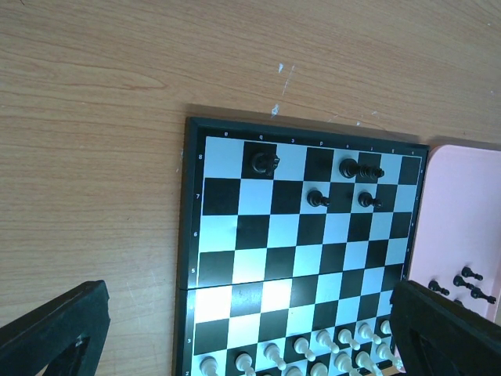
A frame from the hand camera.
<question>From the jaws, how far left or right is the pink tray at pixel (458, 235), in meters?</question>
<answer>0.292 m to the right</answer>
<question>Say how far the tool tip is from the black pawn at pixel (315, 199). Measure in meters.</question>
<answer>0.205 m</answer>
<question>Where does the board at pixel (277, 269) sit, left or right, with respect to the gripper?</question>
<answer>right</answer>
